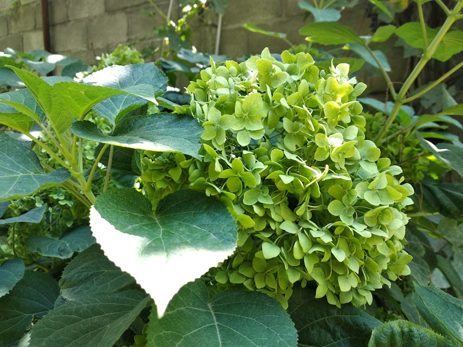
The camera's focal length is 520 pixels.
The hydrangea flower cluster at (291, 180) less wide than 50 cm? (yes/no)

Yes.

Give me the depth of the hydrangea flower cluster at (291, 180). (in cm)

Around 39.7 cm.

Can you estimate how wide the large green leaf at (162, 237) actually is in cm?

Around 10.2 cm.

